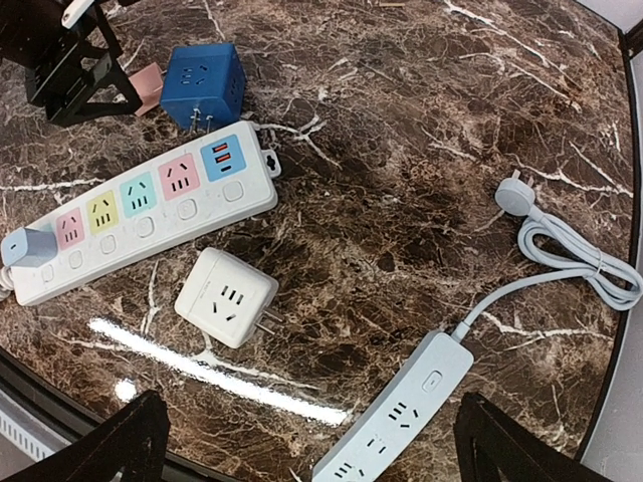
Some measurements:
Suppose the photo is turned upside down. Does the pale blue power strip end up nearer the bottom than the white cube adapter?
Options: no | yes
no
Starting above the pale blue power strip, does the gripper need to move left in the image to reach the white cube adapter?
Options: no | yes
yes
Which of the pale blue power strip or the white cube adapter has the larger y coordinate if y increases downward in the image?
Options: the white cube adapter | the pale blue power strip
the pale blue power strip
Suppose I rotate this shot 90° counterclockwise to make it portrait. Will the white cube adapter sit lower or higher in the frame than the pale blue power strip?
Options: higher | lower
lower
